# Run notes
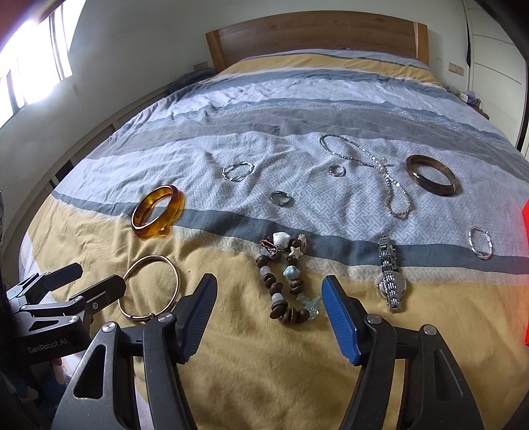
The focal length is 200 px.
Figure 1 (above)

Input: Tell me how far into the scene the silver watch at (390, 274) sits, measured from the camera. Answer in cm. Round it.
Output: 13 cm
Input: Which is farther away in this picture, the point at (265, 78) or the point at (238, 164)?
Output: the point at (265, 78)
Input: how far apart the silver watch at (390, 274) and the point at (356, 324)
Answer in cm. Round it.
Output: 9 cm
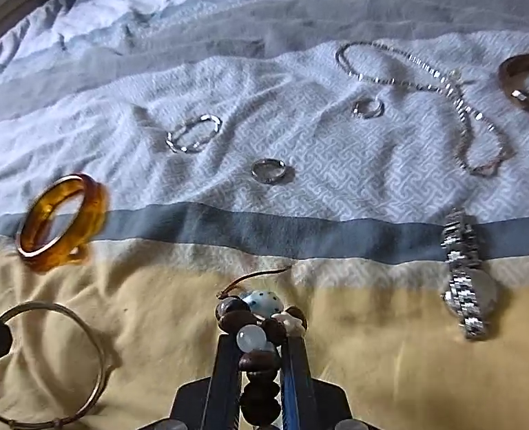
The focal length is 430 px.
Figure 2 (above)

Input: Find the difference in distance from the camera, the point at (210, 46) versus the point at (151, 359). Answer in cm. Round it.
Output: 21 cm
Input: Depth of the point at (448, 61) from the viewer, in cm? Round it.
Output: 27 cm
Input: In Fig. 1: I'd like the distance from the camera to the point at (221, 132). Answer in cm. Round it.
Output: 35 cm
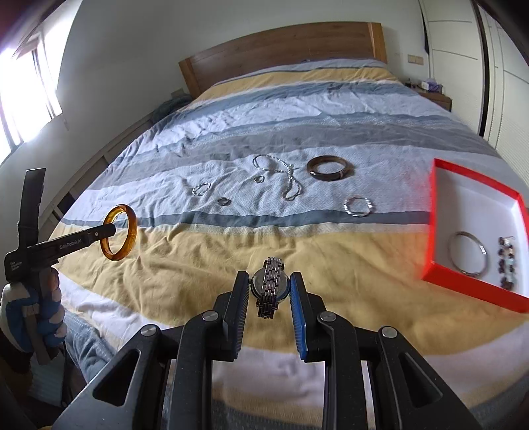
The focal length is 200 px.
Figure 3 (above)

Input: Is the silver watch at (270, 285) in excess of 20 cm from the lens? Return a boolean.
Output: false
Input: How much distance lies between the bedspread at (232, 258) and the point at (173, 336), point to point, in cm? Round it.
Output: 19 cm
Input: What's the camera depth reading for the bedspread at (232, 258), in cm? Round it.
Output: 26 cm
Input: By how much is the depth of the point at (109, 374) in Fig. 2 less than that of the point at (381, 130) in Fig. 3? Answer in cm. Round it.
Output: 22 cm
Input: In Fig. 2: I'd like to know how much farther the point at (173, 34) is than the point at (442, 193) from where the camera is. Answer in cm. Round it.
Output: 27 cm
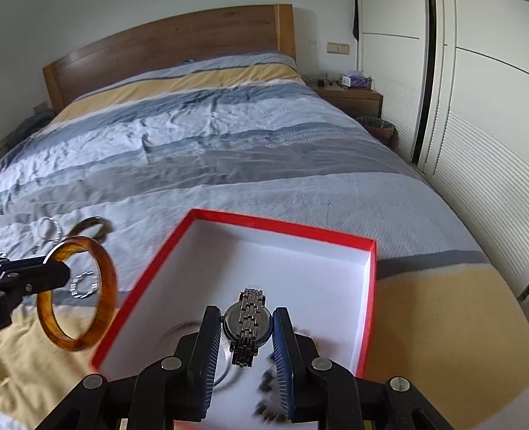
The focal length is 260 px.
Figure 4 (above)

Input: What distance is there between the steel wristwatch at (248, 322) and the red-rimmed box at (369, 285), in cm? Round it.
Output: 15 cm
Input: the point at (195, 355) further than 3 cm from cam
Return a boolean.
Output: true
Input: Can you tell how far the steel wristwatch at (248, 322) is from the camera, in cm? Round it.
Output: 11 cm
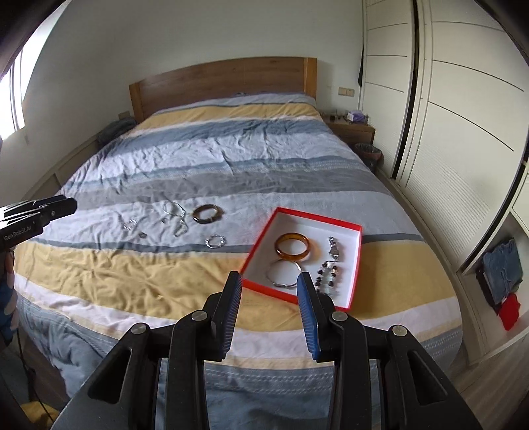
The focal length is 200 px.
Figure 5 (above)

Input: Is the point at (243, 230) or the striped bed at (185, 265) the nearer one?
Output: the striped bed at (185, 265)
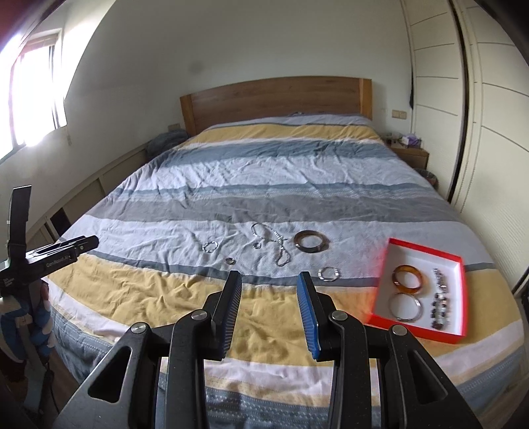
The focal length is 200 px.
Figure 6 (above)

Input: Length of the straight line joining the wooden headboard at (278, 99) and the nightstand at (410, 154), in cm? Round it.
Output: 127 cm
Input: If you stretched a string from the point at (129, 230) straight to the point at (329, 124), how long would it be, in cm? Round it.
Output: 146 cm
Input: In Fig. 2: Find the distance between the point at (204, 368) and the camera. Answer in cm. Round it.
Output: 17 cm
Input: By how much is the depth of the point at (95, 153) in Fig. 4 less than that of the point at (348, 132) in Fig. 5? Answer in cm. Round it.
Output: 93 cm
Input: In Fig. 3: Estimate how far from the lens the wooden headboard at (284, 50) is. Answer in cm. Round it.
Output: 122 cm
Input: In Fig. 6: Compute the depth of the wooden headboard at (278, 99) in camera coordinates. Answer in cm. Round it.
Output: 160 cm
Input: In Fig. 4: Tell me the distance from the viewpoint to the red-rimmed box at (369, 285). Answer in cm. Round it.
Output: 21 cm
